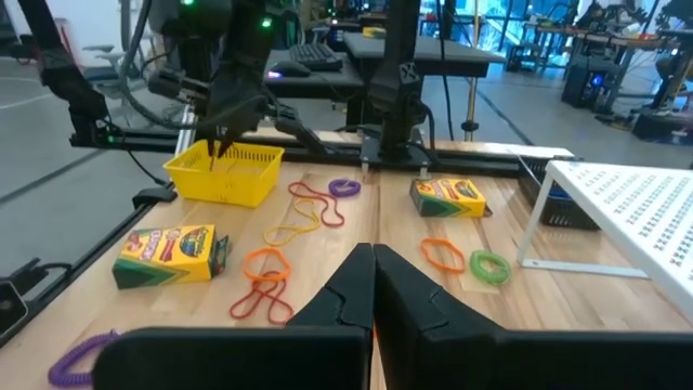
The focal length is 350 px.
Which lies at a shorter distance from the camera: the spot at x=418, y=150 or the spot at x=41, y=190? The spot at x=418, y=150
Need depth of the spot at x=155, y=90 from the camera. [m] 0.40 m
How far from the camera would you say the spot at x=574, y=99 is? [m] 4.00 m
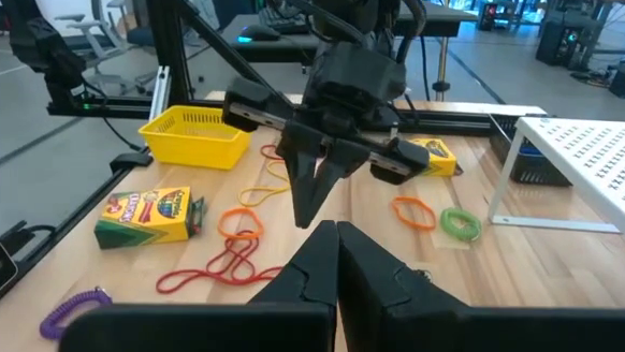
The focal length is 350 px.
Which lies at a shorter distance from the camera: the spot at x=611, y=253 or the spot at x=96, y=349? The spot at x=96, y=349
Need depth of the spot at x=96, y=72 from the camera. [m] 3.13 m
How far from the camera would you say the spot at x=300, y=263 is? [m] 0.08 m
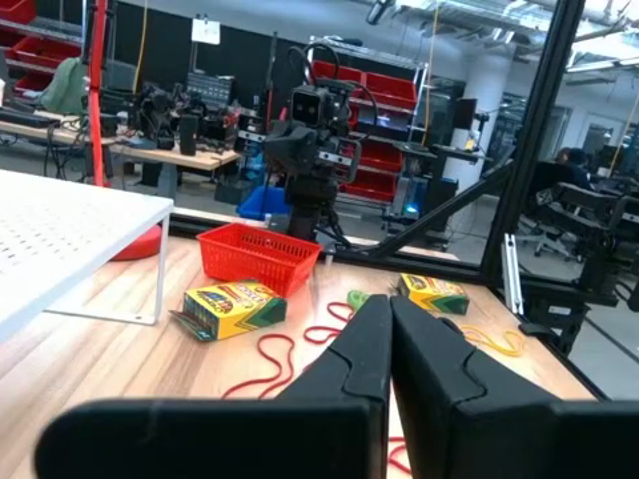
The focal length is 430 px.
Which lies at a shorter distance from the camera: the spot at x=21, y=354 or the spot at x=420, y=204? The spot at x=21, y=354
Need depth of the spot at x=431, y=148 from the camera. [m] 3.45 m
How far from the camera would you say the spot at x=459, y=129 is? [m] 3.58 m
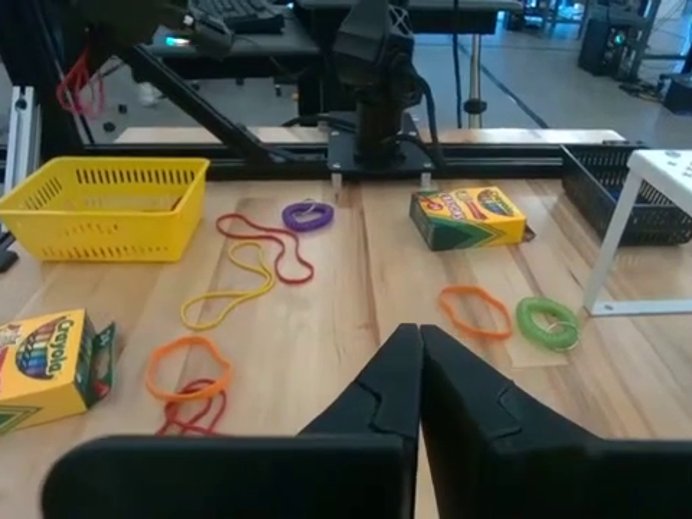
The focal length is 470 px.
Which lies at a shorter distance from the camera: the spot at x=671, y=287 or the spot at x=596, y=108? The spot at x=671, y=287
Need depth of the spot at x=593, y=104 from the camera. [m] 3.42 m
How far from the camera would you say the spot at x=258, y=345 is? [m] 0.35 m
